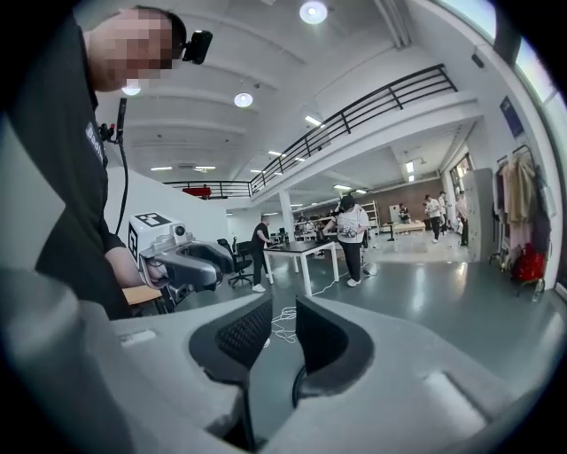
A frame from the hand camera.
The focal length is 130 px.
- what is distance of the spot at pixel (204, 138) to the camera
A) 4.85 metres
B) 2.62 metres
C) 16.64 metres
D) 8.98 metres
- A
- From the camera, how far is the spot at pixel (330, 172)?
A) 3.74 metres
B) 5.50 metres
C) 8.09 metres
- A
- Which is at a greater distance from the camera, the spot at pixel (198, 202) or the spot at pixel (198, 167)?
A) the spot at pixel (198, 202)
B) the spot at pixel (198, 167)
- B
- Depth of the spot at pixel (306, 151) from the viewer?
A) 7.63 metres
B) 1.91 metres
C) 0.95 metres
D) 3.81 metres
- D
